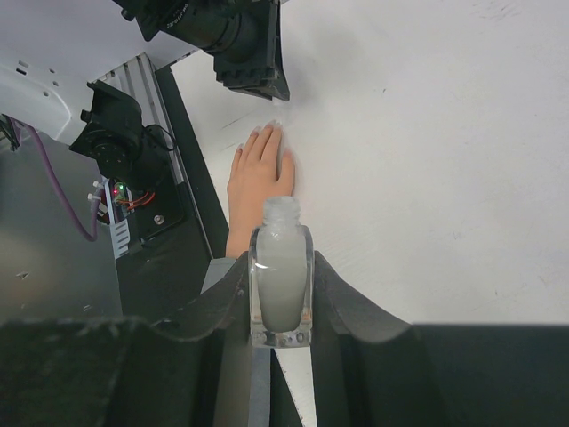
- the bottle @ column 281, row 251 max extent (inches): 2.0
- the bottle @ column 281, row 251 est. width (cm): 2.1
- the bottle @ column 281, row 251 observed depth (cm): 11.4
